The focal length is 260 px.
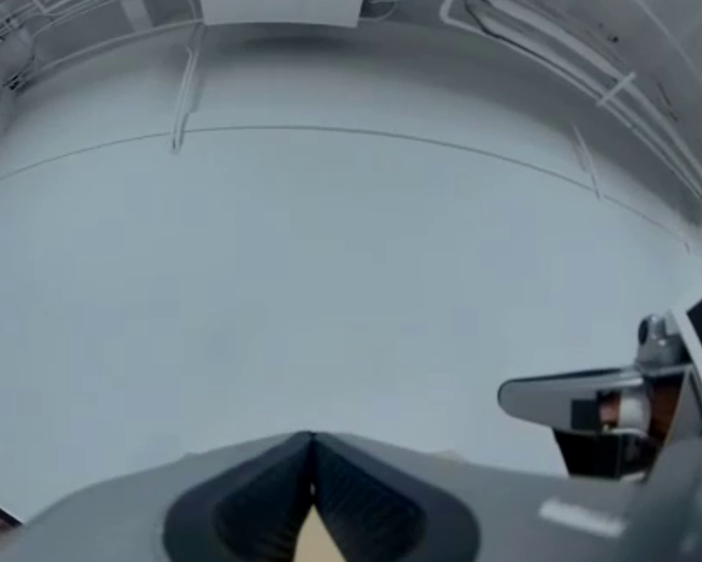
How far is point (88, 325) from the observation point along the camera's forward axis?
644 mm

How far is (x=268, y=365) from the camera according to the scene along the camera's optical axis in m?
0.783

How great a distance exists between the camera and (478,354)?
0.969 meters

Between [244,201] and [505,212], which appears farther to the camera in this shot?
[505,212]

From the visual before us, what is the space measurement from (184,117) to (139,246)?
0.662 metres

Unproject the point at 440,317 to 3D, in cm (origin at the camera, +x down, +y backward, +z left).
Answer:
(13.0, -96.8, -33.6)

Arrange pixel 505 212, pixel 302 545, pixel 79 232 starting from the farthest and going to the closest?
pixel 505 212 → pixel 79 232 → pixel 302 545

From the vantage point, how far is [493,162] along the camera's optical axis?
1269 millimetres

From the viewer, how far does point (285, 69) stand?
46.28 inches

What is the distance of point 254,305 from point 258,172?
536 mm

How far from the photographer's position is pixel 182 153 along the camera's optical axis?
35.78 inches

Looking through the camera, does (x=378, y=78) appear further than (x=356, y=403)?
Yes

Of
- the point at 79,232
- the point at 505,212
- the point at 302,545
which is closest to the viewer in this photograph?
the point at 302,545

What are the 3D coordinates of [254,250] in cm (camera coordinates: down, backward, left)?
(-11.5, -87.1, 33.5)

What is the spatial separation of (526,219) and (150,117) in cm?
189.3

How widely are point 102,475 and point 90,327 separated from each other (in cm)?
57.4

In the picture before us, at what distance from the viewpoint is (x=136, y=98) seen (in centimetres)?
93.3

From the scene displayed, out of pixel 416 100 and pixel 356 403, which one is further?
pixel 416 100

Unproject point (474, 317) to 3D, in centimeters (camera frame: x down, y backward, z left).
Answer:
(13.4, -100.5, -49.1)

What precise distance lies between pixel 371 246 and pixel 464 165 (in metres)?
0.678

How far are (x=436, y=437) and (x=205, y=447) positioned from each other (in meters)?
0.819

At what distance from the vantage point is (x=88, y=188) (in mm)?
770

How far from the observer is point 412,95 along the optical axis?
129.4 cm
